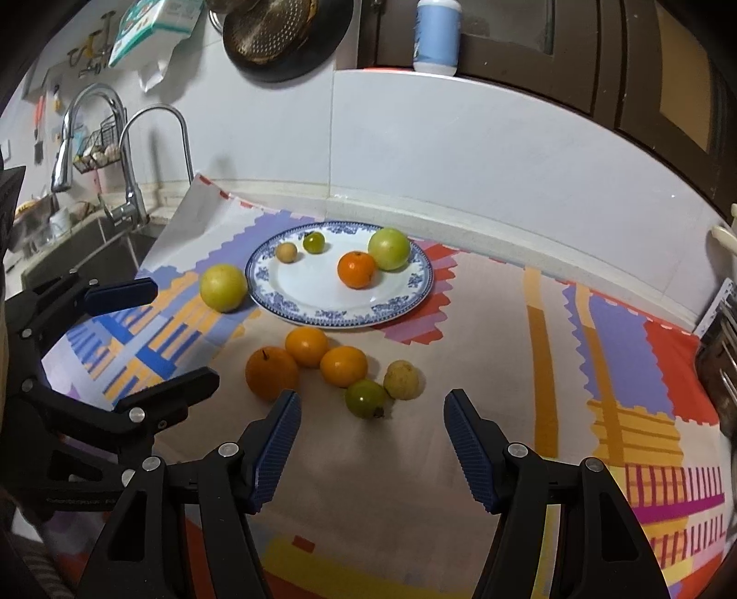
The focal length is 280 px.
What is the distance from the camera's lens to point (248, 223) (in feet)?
1.395

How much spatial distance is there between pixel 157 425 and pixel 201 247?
0.366 meters

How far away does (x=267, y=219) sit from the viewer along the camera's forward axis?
1.401ft

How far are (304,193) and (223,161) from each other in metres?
0.198

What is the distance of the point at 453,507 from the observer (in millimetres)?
148

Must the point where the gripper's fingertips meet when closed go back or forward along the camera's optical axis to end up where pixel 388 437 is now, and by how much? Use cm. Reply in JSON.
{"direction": "forward", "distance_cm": 5.7}

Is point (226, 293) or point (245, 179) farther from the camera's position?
point (245, 179)

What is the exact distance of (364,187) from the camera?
0.387 meters

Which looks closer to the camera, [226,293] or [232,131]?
[226,293]

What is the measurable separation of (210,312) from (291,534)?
22.8 cm

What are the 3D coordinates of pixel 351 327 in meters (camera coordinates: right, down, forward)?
(-0.018, 0.009, 0.247)

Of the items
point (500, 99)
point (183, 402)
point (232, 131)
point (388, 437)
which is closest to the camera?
point (183, 402)

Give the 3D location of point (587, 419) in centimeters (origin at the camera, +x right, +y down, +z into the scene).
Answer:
(19.8, 9.4, 19.4)

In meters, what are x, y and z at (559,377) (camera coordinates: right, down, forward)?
(0.184, 0.060, 0.231)

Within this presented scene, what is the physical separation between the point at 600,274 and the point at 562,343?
160 mm

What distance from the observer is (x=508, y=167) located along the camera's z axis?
0.971 ft

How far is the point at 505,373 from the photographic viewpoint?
234 mm

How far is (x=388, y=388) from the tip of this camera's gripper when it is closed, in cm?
7.4

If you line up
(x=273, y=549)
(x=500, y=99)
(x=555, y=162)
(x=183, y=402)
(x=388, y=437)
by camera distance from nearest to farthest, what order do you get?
(x=183, y=402) → (x=273, y=549) → (x=388, y=437) → (x=500, y=99) → (x=555, y=162)

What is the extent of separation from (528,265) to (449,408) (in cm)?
32.6

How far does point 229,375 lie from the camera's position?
0.693 feet

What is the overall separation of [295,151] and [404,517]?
18.54 inches

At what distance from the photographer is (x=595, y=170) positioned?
0.799 ft

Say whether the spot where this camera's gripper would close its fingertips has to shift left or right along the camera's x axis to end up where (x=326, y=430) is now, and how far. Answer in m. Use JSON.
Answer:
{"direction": "left", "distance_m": 0.033}

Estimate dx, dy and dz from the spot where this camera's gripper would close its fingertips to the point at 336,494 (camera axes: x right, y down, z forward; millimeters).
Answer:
(-24, 75, 23)

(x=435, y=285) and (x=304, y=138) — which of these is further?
(x=304, y=138)

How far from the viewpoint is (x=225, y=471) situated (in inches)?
2.47
